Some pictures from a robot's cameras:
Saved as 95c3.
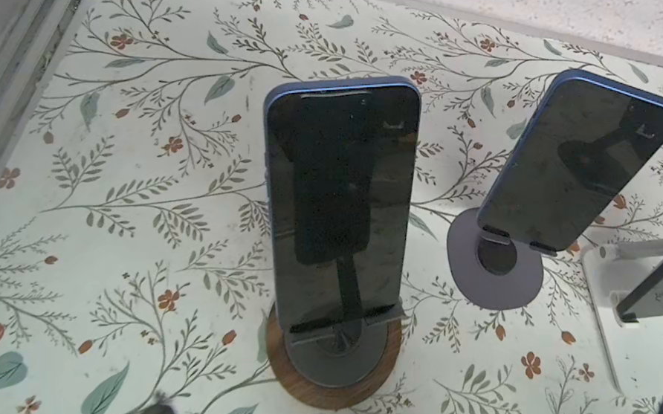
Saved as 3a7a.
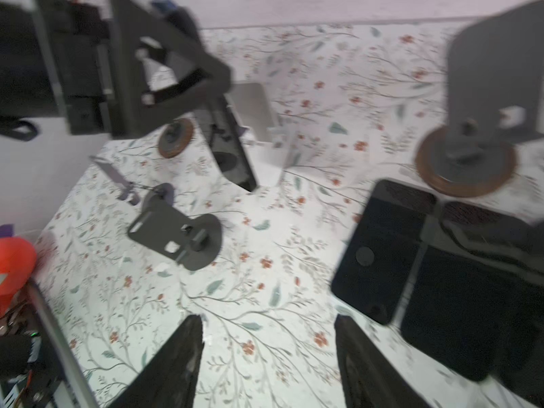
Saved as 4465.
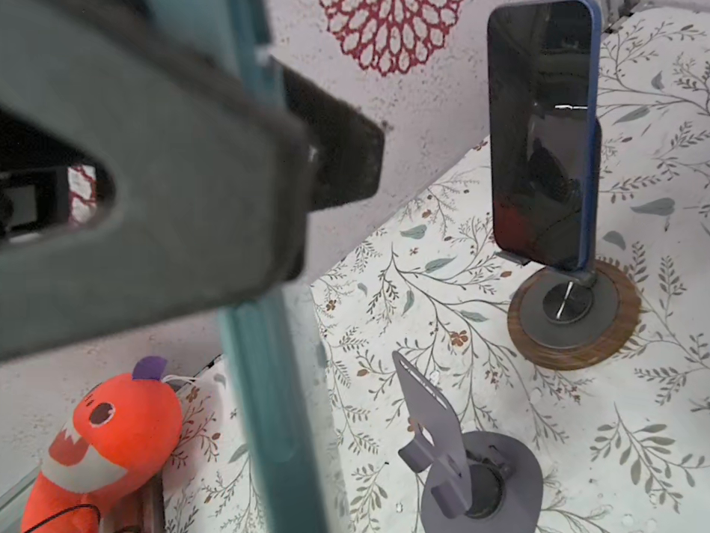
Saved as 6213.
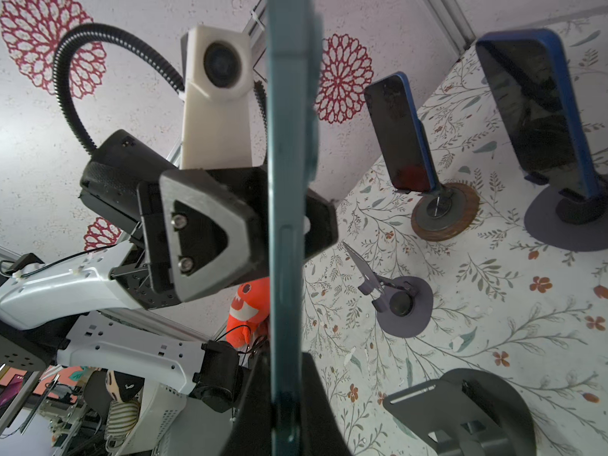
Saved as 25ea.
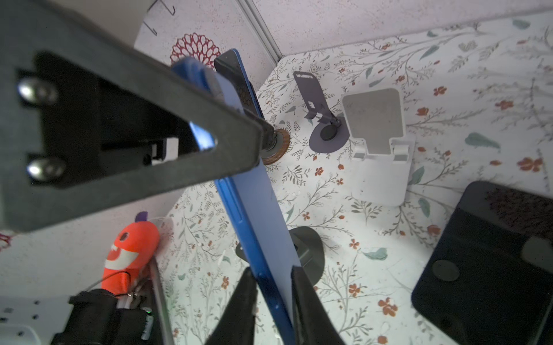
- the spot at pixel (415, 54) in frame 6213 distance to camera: 602 mm
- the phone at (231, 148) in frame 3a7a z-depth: 201 mm
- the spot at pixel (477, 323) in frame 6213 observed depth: 295 mm
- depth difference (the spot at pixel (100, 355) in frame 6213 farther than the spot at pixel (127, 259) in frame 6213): 86 mm
